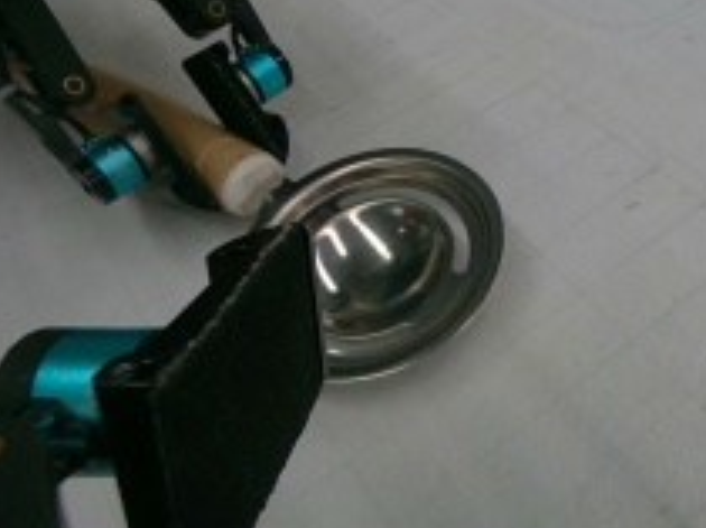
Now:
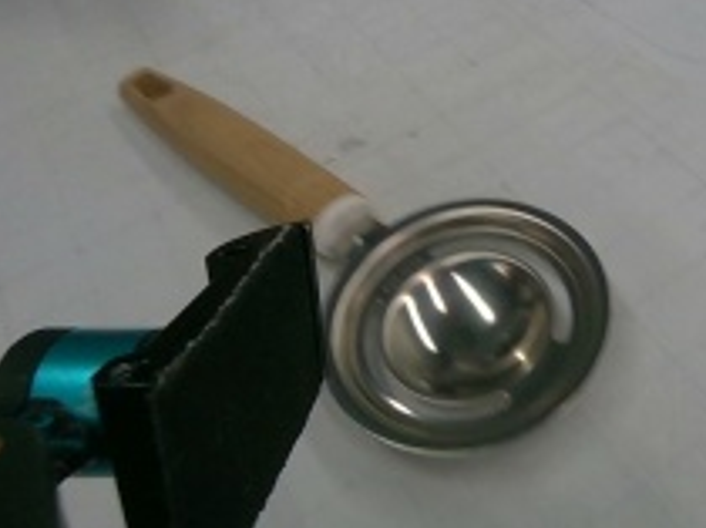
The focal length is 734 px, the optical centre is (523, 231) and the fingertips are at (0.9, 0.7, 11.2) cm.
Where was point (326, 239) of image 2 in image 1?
[237, 198]
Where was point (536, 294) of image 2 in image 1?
[434, 230]
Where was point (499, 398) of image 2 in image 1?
[401, 329]
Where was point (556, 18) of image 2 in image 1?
out of view
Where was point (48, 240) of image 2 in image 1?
out of view
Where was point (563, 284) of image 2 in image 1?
[461, 220]
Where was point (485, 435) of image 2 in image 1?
[387, 361]
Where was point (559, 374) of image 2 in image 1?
[458, 302]
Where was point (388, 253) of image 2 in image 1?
[295, 207]
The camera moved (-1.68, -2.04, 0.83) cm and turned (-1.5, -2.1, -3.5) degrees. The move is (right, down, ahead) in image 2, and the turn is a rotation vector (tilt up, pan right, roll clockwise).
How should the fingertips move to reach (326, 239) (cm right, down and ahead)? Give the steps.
Match in image 1: (237, 198)
Lens distortion: small
With the camera's turn undone = (237, 198) rotated by (1.5, 2.1, 3.5) degrees = (270, 163)
Parallax in y = 163 - 239 = -76 px
Pixels from centre = 163 - 231 = -68 px
Depth = (focal length * move down - pixels from centre * move ahead) / parallax = (734 * (-2.04) - (-68) * 0.83) / (-76) = (-1497.36 - (-56.44)) / (-76) = -1440.92 / (-76) = 19.0 cm
Right of the camera = (x - centre x) * depth / focal length = (326 - 523) * 19.0 / 734 = -5.1 cm
Down from the camera = (y - centre y) * depth / focal length = (239 - 231) * 19.0 / 734 = 0.2 cm
Offset = (right, down, depth) - fingertips = (-5.1, 0.2, 19.0) - (0.9, 0.7, 11.2) = (-6.0, -0.5, 7.8) cm
Between the fingers? no
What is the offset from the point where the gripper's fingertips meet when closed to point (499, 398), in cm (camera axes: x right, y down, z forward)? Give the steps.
Match in image 1: (401, 329)
Lens distortion: small
With the camera's turn undone = (401, 329) rotated by (1.5, 2.1, 3.5) degrees = (424, 302)
Parallax in y = 302 - 398 = -96 px
Pixels from centre = 302 - 231 = 71 px
Depth = (focal length * move down - pixels from centre * move ahead) / parallax = (734 * (-2.04) - 71 * 0.83) / (-96) = (-1497.36 - 58.93) / (-96) = -1556.29 / (-96) = 16.2 cm
Right of the camera = (x - centre x) * depth / focal length = (499 - 523) * 16.2 / 734 = -0.5 cm
Down from the camera = (y - centre y) * depth / focal length = (398 - 231) * 16.2 / 734 = 3.7 cm
Offset = (right, down, depth) - fingertips = (-0.5, 3.7, 16.2) - (0.9, 0.7, 11.2) = (-1.4, 3.0, 5.0) cm
Between the fingers? no
